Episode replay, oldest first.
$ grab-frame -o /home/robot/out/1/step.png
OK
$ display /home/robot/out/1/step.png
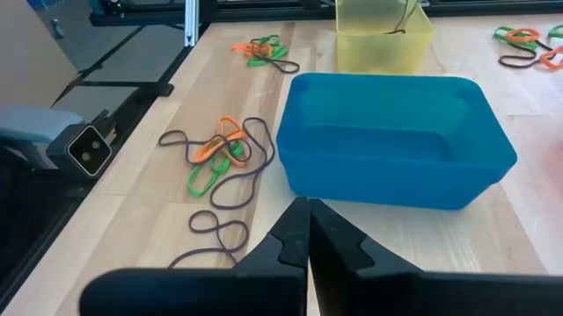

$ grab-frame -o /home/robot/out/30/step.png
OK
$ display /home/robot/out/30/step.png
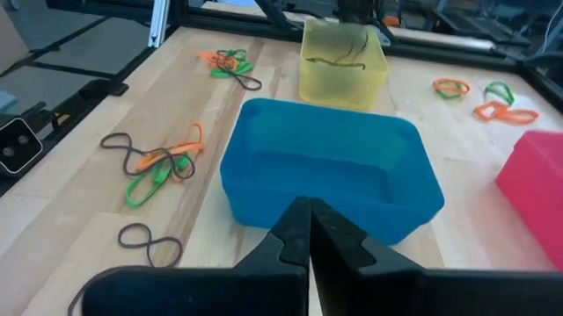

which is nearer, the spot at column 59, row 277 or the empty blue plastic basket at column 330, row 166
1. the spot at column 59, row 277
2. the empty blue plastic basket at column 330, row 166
1. the spot at column 59, row 277
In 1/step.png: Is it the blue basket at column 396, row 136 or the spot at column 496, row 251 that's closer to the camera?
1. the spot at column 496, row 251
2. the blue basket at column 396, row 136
1. the spot at column 496, row 251
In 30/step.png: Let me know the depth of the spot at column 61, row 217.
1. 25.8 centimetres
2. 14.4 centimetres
1. 25.8 centimetres
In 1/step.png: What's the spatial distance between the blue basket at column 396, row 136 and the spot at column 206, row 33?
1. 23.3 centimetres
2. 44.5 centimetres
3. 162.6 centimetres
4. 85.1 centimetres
2. 44.5 centimetres
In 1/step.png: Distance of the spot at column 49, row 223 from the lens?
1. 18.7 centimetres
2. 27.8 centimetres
2. 27.8 centimetres
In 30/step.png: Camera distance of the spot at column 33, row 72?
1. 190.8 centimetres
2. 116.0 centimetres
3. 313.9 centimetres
1. 190.8 centimetres
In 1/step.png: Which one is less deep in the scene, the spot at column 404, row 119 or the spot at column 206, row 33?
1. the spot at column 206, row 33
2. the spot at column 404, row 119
2. the spot at column 404, row 119
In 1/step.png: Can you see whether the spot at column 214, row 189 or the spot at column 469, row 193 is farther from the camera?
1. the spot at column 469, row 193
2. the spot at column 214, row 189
2. the spot at column 214, row 189
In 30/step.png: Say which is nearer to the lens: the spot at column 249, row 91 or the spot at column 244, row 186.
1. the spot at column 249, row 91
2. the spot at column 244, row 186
2. the spot at column 244, row 186
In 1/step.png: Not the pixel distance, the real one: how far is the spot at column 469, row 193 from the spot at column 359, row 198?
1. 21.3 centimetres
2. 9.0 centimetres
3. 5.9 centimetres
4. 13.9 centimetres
2. 9.0 centimetres
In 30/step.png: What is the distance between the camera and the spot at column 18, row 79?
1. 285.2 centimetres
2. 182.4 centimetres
2. 182.4 centimetres
